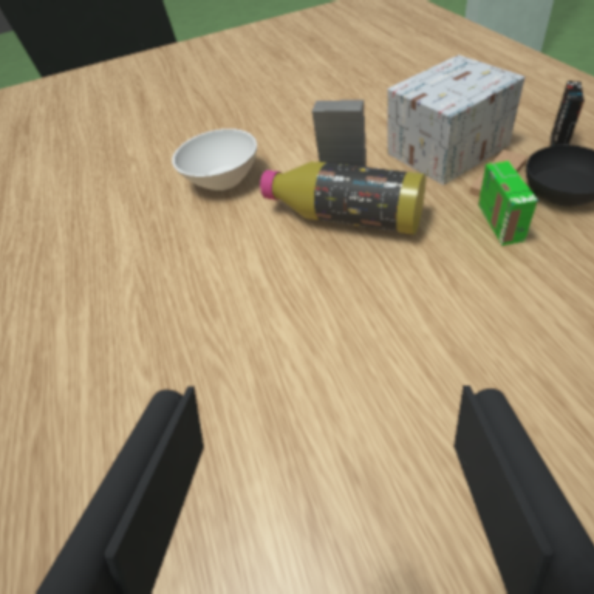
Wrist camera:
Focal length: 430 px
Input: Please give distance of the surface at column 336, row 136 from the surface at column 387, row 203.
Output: 9.8cm
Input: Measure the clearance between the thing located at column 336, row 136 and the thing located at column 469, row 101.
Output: 5.2cm
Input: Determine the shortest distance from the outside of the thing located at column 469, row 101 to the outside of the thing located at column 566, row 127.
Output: 4.4cm
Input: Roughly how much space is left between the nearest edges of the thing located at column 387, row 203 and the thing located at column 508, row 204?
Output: 5.5cm
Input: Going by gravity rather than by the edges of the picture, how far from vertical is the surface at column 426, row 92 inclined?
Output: 90°
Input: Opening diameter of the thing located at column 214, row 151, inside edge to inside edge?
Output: 9.3cm
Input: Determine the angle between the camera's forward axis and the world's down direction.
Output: 41°
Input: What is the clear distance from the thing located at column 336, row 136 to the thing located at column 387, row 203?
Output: 0.9cm
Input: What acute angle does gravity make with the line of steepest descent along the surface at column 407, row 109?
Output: 0°
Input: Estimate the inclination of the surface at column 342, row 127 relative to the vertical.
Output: 0°
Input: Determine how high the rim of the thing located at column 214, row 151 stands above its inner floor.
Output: 3.5cm
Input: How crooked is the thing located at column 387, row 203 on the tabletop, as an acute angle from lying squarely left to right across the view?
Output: 23°
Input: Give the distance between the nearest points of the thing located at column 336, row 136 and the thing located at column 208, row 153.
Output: 7.8cm
